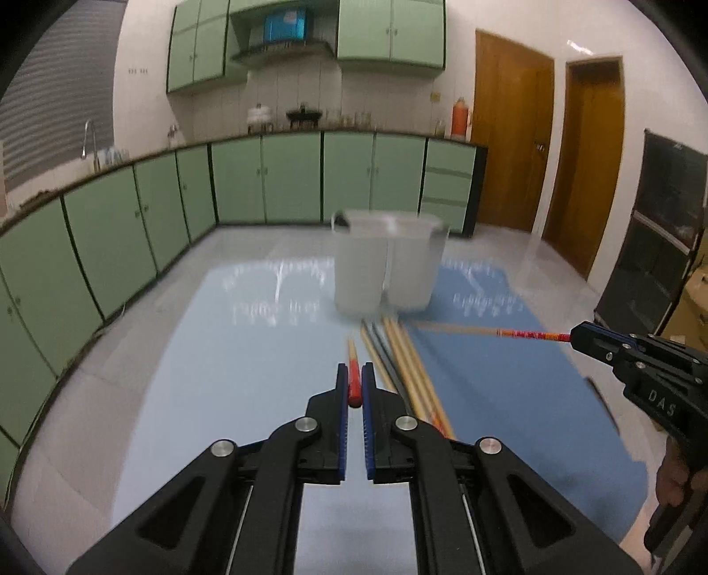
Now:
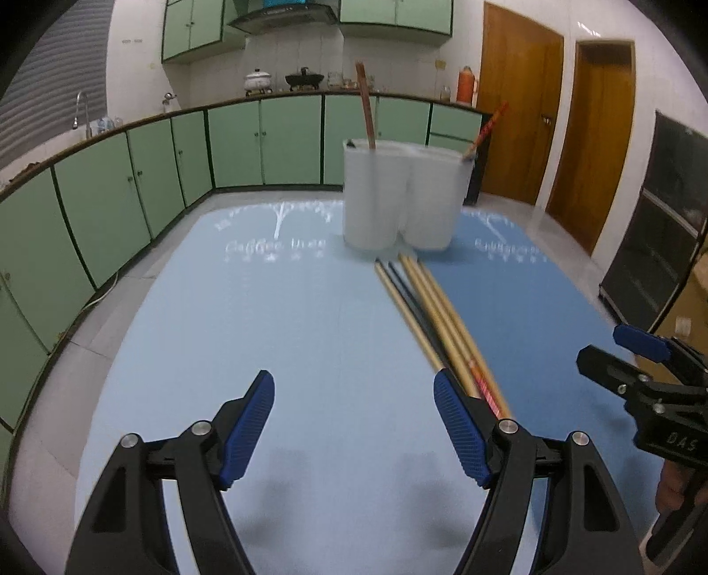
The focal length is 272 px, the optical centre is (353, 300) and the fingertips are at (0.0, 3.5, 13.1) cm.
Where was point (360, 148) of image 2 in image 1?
[346, 231]
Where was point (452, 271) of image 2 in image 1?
[428, 330]
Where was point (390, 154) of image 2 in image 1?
[371, 234]
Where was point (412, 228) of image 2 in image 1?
[394, 291]
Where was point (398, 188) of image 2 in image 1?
[380, 260]
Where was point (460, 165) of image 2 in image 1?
[430, 239]
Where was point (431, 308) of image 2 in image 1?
[404, 367]
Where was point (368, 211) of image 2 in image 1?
[354, 282]
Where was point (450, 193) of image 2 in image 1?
[425, 261]
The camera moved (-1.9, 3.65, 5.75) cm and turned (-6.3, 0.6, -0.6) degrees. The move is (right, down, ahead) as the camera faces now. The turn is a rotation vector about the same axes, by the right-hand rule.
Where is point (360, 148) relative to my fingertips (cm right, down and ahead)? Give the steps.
Match in image 1: (346, 231)
Lens distortion: too large to triangulate
Depth by eye ≈ 24.5 cm
Right of the camera ≈ 0.7 cm
Down from the camera ≈ -15.4 cm
Offset = (right, down, depth) - fingertips = (0.7, -15.4, 24.5) - (0.0, 3.5, 13.1) = (0.7, -18.9, 11.4) cm
Would closing now pinch that exact spot? no
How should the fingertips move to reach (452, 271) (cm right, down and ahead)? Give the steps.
Match in image 1: (428, 330)
Lens distortion: too large to triangulate
Depth by eye ≈ 30.1 cm
Right of the camera ≈ 11.5 cm
Down from the camera ≈ -3.4 cm
Offset = (right, down, depth) - fingertips = (11.5, -3.4, 30.1) - (0.0, 3.5, 13.1) = (11.5, -6.9, 17.0) cm
Would closing now pinch that exact spot? no
